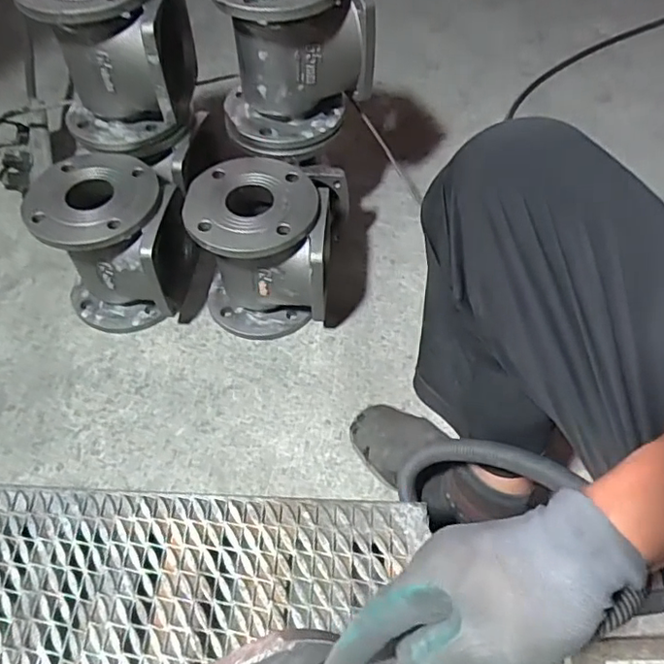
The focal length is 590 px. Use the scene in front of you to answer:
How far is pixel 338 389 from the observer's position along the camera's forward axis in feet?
2.720

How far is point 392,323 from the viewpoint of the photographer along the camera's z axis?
888 millimetres

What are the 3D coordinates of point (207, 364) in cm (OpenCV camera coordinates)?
(-18.0, 4.7, 85.1)

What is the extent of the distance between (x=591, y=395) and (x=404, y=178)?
702 mm

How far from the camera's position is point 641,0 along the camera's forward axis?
122.2 centimetres

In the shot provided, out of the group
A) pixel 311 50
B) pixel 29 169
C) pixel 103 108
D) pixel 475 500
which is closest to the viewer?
pixel 475 500

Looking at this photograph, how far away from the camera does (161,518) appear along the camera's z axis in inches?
21.23

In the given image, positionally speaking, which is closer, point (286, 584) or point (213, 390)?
point (286, 584)

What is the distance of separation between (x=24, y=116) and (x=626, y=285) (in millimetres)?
976

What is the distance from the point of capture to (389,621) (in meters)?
0.322

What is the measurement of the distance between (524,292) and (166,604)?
0.387 m

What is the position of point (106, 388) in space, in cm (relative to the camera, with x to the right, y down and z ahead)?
(-31.9, 8.0, 83.3)

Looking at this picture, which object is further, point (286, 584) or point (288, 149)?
point (288, 149)

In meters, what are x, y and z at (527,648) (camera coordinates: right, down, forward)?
(0.094, 0.152, 0.281)

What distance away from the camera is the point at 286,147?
2.646ft

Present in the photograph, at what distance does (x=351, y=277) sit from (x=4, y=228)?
2.000ft

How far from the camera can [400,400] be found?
820 mm

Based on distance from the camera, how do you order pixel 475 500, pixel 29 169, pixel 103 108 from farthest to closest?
pixel 29 169, pixel 103 108, pixel 475 500

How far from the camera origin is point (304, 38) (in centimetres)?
72.0

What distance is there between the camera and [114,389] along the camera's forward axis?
0.832 m

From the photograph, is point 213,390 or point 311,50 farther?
point 213,390

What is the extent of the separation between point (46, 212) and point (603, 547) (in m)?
0.734

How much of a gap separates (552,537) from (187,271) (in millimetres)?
705
